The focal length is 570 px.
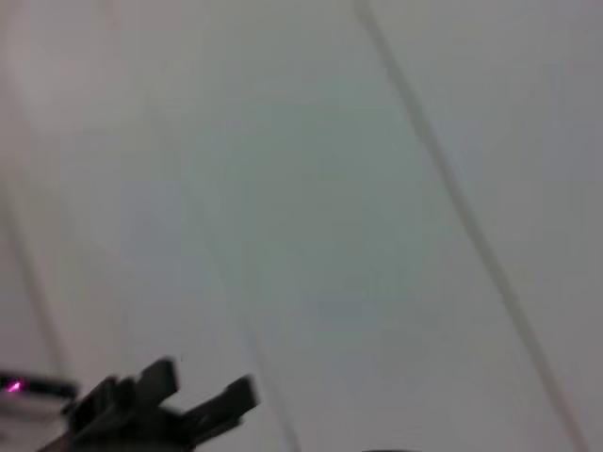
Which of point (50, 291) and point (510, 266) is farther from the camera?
point (50, 291)

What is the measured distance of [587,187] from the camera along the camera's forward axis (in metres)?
0.367

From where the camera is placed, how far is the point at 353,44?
1.488ft

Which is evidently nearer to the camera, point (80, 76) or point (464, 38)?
point (464, 38)

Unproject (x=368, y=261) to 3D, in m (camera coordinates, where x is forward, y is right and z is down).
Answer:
(0.470, 0.050, 0.028)

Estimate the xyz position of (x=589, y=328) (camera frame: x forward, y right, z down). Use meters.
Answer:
(0.378, 0.185, 0.066)

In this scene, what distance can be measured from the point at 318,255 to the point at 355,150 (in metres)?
0.099

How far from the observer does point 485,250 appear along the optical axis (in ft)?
1.351

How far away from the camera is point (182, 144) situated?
0.582 m

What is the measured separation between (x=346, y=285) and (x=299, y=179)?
0.335 feet

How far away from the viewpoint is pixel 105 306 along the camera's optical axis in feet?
2.237

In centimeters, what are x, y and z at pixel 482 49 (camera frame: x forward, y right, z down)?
(39.5, 12.0, -12.3)

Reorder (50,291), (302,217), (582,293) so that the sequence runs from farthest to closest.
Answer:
(50,291) > (302,217) > (582,293)

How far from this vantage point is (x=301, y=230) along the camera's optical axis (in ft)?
1.666

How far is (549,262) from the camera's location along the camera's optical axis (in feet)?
1.270

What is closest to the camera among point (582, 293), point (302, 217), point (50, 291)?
point (582, 293)

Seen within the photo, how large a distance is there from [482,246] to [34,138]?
0.579 metres

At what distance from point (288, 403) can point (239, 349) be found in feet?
0.239

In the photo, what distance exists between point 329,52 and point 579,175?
21.5cm

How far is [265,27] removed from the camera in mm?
499

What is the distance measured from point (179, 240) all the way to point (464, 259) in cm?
30.7

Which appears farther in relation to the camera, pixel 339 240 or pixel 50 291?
pixel 50 291

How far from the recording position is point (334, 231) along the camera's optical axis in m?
0.487
